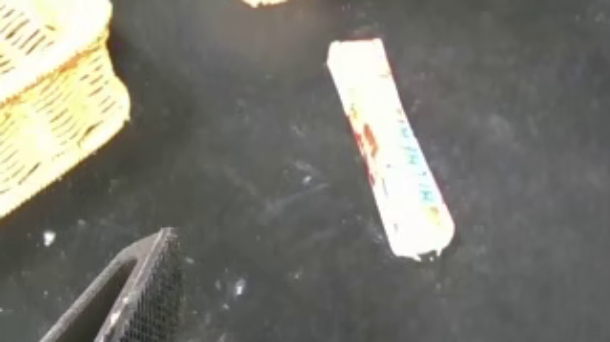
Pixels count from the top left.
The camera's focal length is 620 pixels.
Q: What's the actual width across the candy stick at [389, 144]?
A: My estimate is 2.9 centimetres.
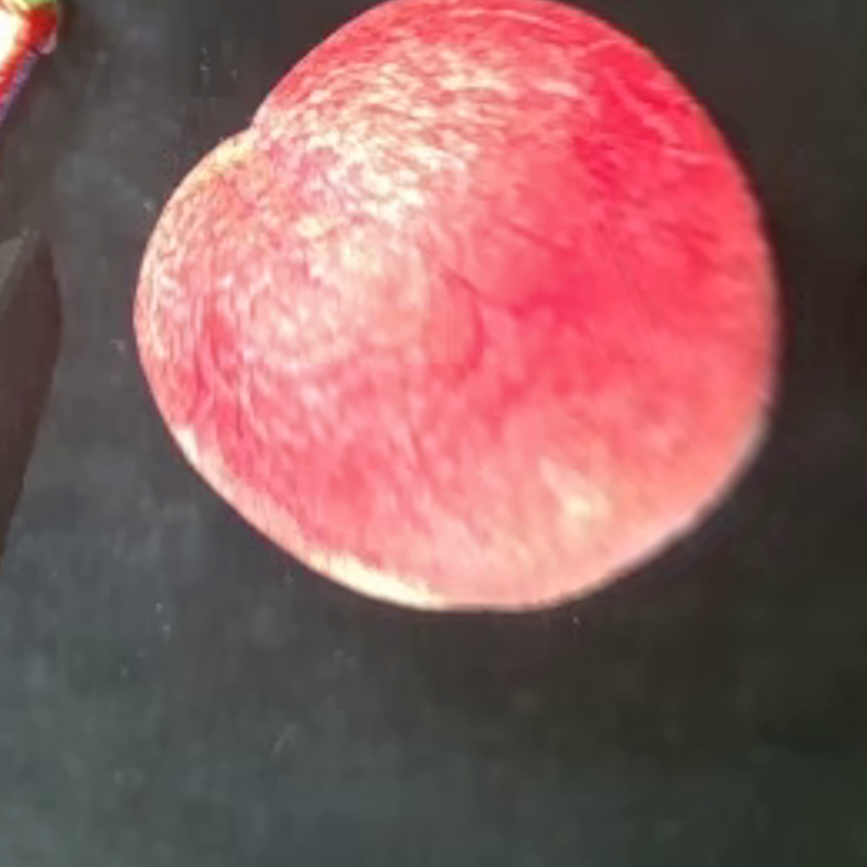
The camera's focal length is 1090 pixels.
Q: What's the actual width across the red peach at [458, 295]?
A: My estimate is 6.1 centimetres.
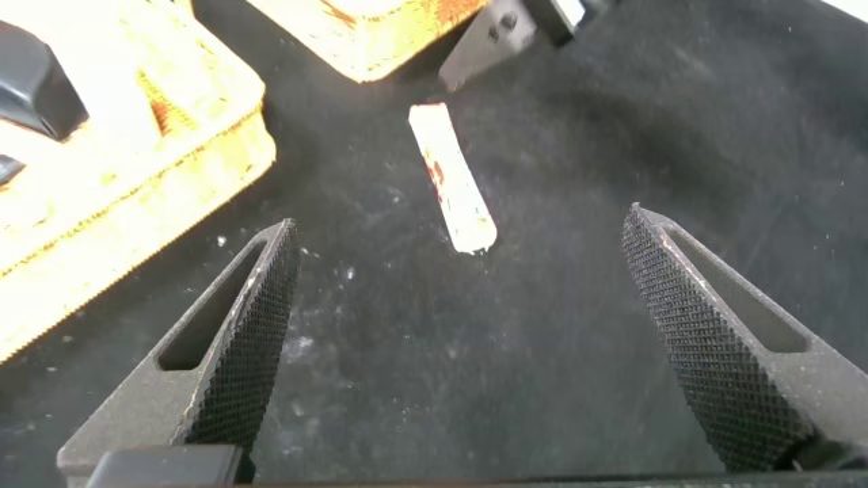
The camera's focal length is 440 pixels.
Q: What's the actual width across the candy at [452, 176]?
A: My estimate is 2.9 centimetres.
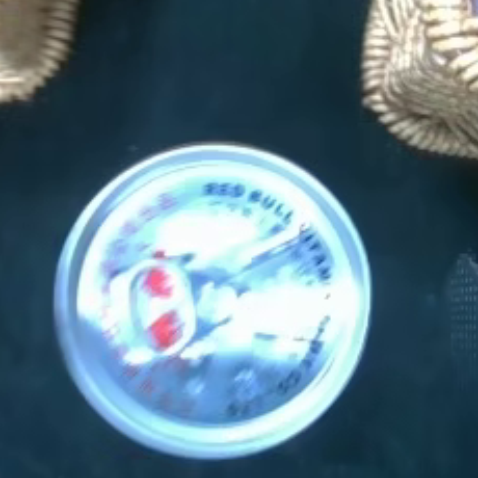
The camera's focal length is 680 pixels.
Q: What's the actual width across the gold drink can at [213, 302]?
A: My estimate is 6.0 centimetres.
